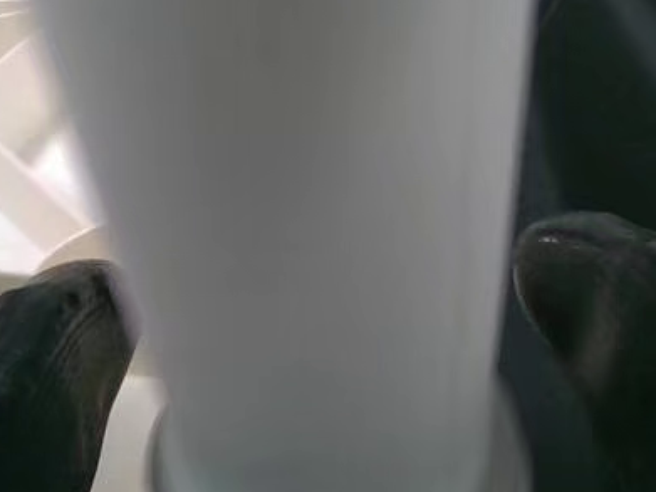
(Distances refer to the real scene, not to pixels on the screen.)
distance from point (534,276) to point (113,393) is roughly 6cm
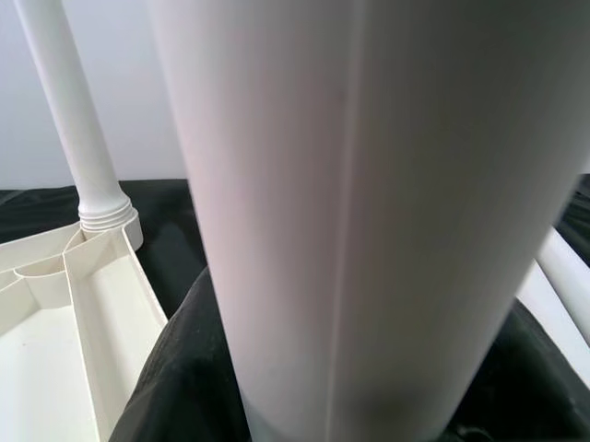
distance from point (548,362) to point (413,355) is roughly 2cm
